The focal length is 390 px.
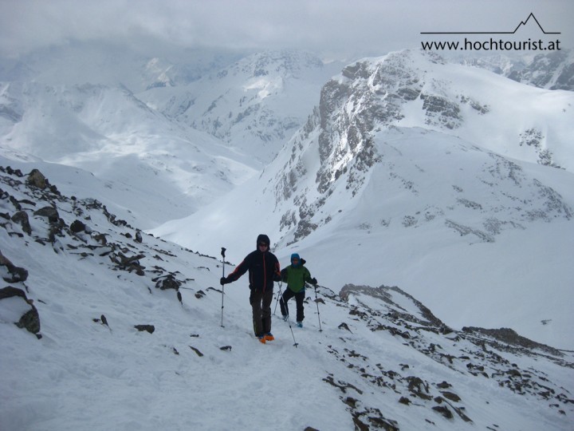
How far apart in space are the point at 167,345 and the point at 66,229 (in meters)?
6.86

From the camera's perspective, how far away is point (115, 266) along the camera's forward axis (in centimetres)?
1090

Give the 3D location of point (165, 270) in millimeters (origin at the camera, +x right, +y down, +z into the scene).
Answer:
(-4126, 1853, 13211)

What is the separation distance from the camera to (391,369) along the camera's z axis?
35.5 ft

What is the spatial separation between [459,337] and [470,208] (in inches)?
1417

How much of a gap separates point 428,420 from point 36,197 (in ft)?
52.5

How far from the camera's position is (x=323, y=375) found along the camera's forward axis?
801 centimetres

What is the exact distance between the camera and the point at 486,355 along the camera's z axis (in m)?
16.6

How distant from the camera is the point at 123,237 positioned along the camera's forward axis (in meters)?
18.5

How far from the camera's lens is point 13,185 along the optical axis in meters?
16.3

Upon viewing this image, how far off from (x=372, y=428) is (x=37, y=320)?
18.3 ft

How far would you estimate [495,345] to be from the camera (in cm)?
2086

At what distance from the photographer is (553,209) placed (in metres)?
49.9

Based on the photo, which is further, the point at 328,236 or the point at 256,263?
the point at 328,236

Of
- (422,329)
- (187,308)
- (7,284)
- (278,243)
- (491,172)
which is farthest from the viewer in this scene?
(278,243)

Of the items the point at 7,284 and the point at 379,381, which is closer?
the point at 7,284

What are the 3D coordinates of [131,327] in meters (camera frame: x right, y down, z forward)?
(-3.01, 2.16, 7.51)

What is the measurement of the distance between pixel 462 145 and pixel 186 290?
63922 mm

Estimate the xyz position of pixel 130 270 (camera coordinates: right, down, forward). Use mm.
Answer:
(-4326, 1530, 10750)

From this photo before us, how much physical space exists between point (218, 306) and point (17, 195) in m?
9.03

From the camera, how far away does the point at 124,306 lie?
8.62 meters

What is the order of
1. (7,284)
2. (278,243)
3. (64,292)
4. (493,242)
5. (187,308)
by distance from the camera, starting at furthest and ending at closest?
(278,243) > (493,242) > (187,308) > (64,292) > (7,284)

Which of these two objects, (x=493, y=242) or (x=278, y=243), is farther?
(x=278, y=243)
